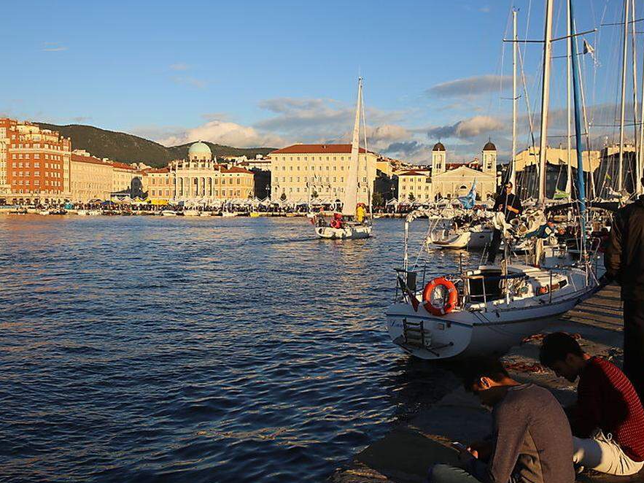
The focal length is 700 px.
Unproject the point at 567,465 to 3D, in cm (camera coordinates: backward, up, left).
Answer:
(-499, -157, -172)

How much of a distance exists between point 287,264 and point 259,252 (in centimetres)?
1131

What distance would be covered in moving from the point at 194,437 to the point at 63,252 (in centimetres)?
4273

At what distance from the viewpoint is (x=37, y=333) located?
18649 mm

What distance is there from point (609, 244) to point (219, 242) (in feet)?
194

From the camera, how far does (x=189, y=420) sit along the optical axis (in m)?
11.1

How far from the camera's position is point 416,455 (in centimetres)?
717

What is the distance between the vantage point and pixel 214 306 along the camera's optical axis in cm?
2423

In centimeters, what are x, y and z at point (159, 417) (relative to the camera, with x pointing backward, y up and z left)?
(-1130, -289, 267)

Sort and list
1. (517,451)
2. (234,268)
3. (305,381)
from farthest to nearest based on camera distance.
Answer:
(234,268) → (305,381) → (517,451)

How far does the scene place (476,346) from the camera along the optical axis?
13.2m

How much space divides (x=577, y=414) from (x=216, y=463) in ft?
16.4

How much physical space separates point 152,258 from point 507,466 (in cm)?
4268

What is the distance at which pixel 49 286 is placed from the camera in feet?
97.8

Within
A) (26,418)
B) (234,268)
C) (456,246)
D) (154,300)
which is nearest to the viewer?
(26,418)

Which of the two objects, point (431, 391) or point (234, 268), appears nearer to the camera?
point (431, 391)

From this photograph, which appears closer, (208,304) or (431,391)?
(431,391)

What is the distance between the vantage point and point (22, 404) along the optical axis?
1198 cm

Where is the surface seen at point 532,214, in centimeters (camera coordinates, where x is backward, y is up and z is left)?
(-2151, 81, -639)

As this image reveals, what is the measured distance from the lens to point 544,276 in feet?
51.7

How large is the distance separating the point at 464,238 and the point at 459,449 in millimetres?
48238

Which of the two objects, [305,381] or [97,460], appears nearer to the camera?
[97,460]

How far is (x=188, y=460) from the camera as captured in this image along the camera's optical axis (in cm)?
938
